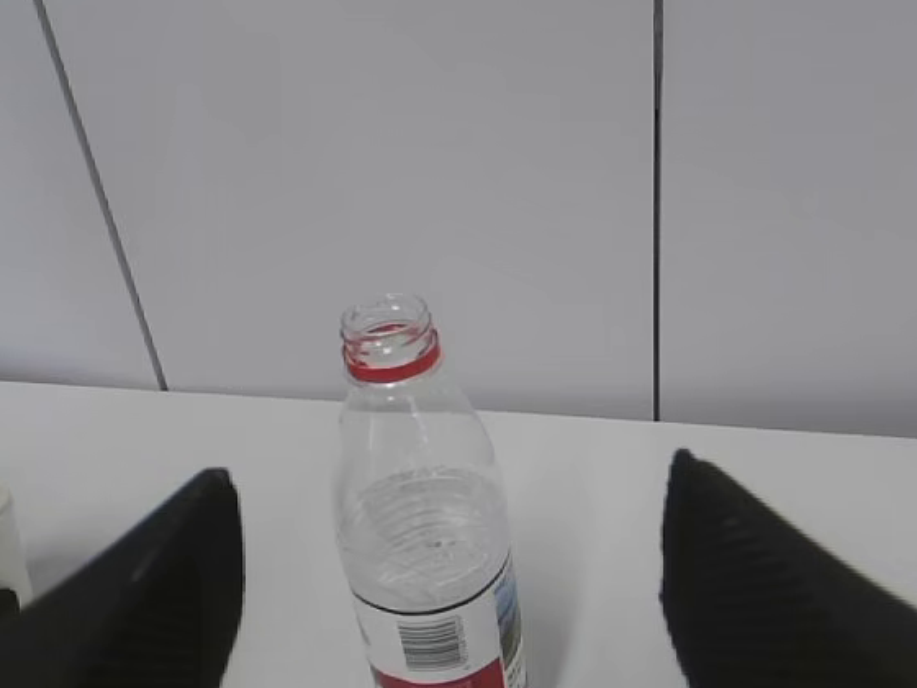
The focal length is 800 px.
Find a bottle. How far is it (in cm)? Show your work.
Pixel: (431, 569)
Endpoints: (337, 546), (508, 523)
Size in the image = sqrt((508 - 337)^2 + (546 - 523)^2) = 173 px
Actual size: about 6.2 cm
Distance = focal length * actual size / size in the image = 800 * 6.2 / 173 = 28.7 cm
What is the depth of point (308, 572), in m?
0.48
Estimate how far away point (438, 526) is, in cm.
28.2
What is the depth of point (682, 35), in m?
0.44
